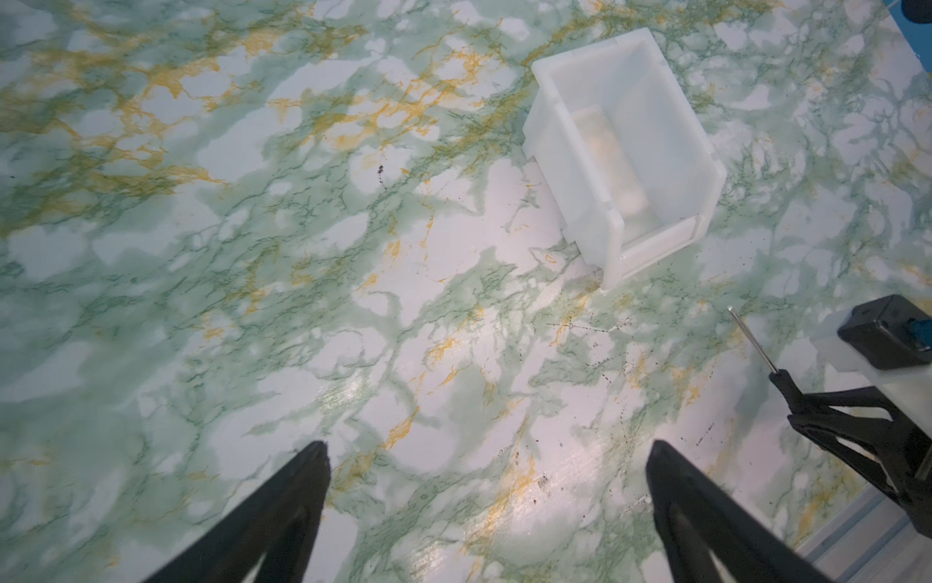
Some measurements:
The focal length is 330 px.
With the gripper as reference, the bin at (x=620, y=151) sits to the right.
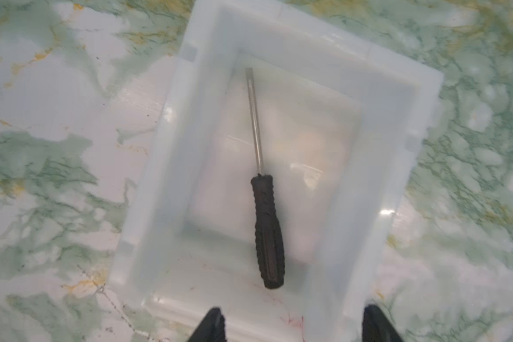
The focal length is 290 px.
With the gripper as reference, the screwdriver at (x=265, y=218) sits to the left.
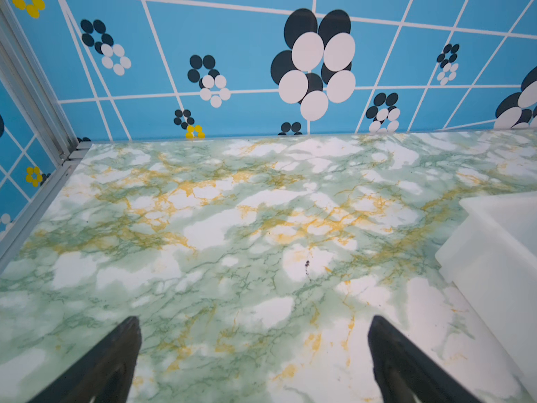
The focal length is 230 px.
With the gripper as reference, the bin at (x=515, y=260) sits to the right.
